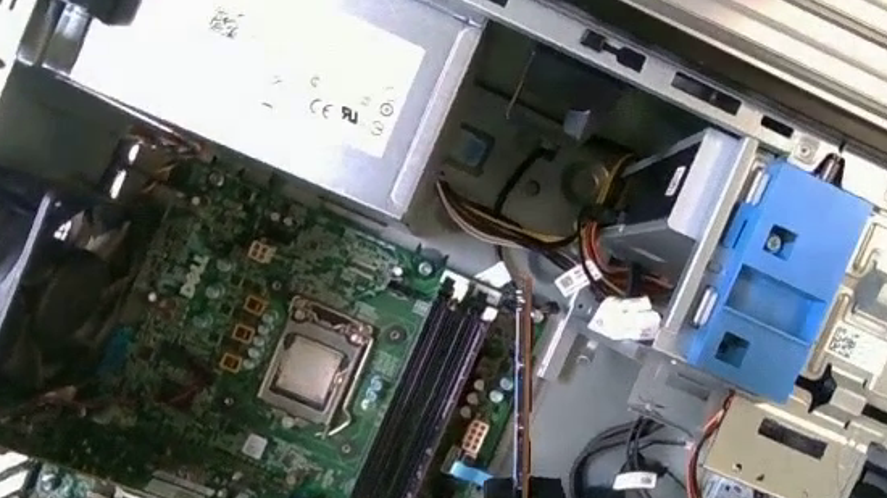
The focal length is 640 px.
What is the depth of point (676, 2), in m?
0.22
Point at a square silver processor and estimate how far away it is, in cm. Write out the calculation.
Position in the image: (321, 352)
Edge pixels: (299, 417), (338, 313)
Span in the image = √((338 - 299)² + (417 - 313)²) = 111 px
Actual span ≈ 6.6 cm
Depth = focal length · actual span / span in the image = 640 · 6.6 / 111 = 38.1 cm
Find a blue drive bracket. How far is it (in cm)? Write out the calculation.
Position in the image: (791, 242)
Edge pixels: (728, 381), (818, 179)
Span in the image = √((818 - 728)² + (381 - 179)²) = 221 px
Actual span ≈ 8.1 cm
Depth = focal length · actual span / span in the image = 640 · 8.1 / 221 = 23.5 cm
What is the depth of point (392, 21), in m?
0.23
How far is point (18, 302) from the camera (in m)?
0.23
